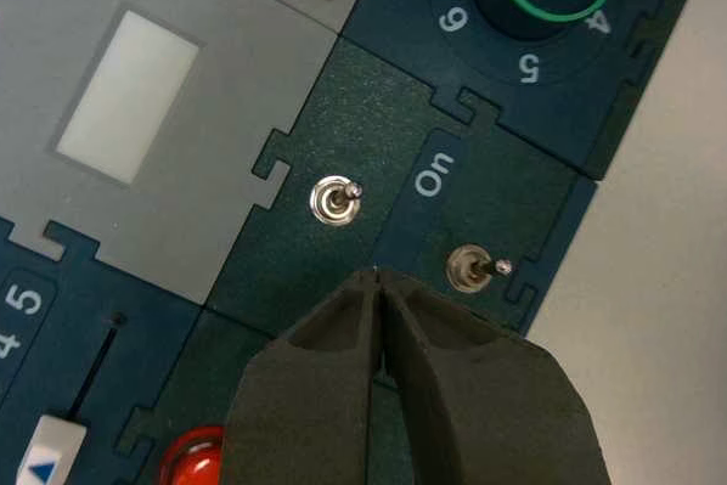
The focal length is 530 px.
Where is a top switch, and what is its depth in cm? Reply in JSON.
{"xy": [334, 201], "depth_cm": 17.6}
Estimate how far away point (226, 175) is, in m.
0.170
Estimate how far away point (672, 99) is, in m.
0.196
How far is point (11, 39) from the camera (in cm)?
15.7
